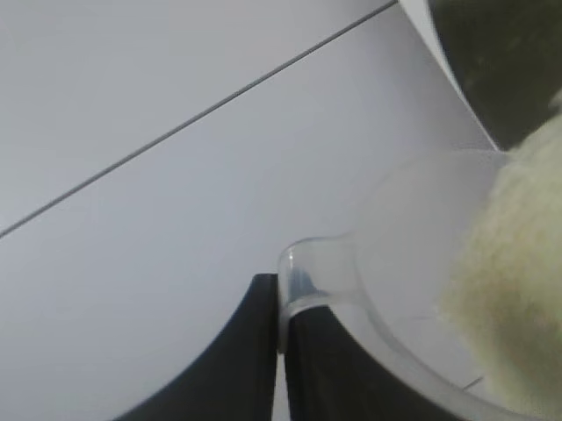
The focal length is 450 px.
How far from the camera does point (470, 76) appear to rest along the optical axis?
0.735 feet

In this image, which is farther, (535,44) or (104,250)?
(104,250)

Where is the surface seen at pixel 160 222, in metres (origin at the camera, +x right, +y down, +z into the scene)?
(-0.140, 0.026, 0.506)

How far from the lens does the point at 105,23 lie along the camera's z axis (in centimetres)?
52.0

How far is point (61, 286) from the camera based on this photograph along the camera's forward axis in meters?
0.513

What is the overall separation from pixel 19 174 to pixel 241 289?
28.1 centimetres

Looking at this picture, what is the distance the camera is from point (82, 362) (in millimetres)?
507

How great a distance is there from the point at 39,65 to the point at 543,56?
509 mm

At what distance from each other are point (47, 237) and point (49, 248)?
0.043ft

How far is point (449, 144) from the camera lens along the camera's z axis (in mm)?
486

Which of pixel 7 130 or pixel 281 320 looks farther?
pixel 7 130

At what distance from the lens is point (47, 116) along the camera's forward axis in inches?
20.31

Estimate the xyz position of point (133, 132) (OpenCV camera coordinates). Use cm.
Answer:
(-17.2, -7.5, 51.2)

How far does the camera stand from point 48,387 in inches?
20.01

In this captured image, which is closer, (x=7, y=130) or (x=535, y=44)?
(x=535, y=44)

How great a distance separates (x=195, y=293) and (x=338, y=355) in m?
0.440

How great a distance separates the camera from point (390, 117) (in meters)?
0.490

